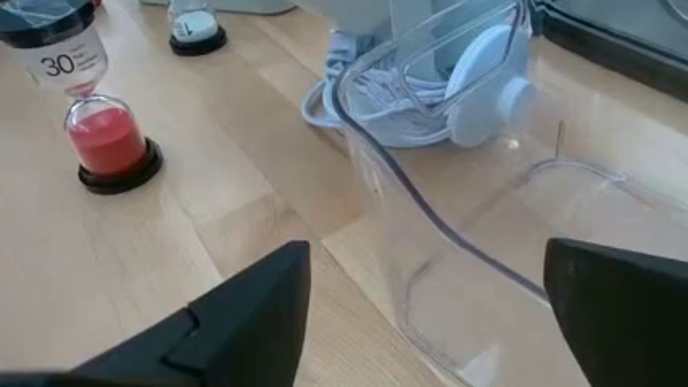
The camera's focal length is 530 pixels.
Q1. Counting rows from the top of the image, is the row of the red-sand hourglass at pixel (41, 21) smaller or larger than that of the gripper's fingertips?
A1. smaller

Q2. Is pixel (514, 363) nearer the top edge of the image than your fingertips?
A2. no

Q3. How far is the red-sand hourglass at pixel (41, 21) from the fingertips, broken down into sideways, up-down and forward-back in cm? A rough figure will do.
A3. left 17 cm, up 4 cm, forward 15 cm

